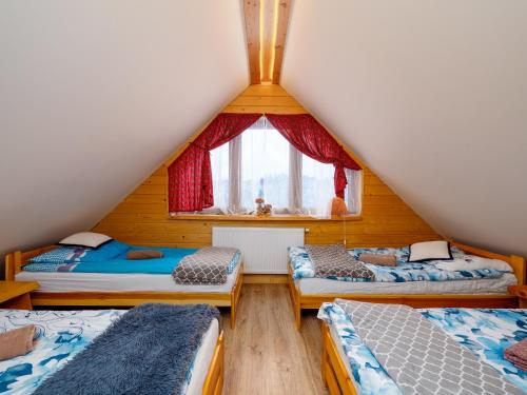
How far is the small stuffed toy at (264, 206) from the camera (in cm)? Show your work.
Endpoints: (261, 197), (261, 215)
Real size ≈ 24.3 cm
Size in the image = 215 − 197 = 18 px
Focal length ≈ 280 px
Depth = focal length × real size / size in the image = 280 × 24.3 / 18 = 378.0 cm
